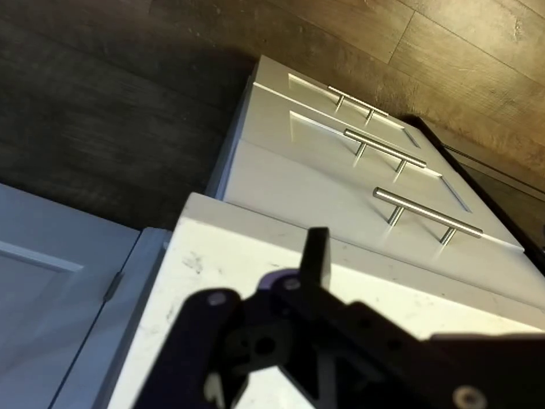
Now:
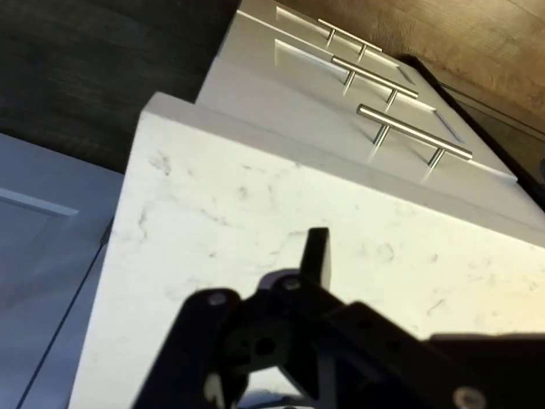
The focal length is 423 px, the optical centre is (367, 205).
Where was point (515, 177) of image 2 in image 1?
[521, 248]
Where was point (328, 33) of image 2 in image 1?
[337, 99]
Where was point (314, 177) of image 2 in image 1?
[338, 273]
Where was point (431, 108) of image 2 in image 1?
[437, 174]
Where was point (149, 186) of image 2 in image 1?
[180, 284]
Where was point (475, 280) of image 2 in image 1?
hidden
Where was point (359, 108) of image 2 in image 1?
[376, 191]
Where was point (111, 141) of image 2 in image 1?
[119, 195]
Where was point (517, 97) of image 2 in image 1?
[517, 154]
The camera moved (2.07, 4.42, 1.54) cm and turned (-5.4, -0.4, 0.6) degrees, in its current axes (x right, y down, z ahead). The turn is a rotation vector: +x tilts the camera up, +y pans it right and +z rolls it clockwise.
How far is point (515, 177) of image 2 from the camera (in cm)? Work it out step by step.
In image 1: (521, 248)
Lens distortion: small
With the camera's turn undone = (521, 248) rotated by (5.4, 0.4, -0.6) degrees = (524, 206)
Disparity in y = 206 - 177 = 29 px
Pixels from centre = 206 - 205 = 1 px
Depth = (focal length * move down - pixels from centre * move ahead) / disparity = (423 * 4.42 - 1 * 1.54) / 29 = (1869.66 - 1.54) / 29 = 1868.12 / 29 = 64.4 cm
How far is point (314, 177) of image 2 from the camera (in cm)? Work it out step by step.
In image 1: (338, 273)
Lens distortion: small
With the camera's turn undone = (338, 273) rotated by (5.4, 0.4, -0.6) degrees = (342, 233)
Disparity in y = 233 - 177 = 56 px
Pixels from centre = 233 - 205 = 28 px
Depth = (focal length * move down - pixels from centre * move ahead) / disparity = (423 * 4.42 - 28 * 1.54) / 56 = (1869.66 - 43.12) / 56 = 1826.54 / 56 = 32.6 cm
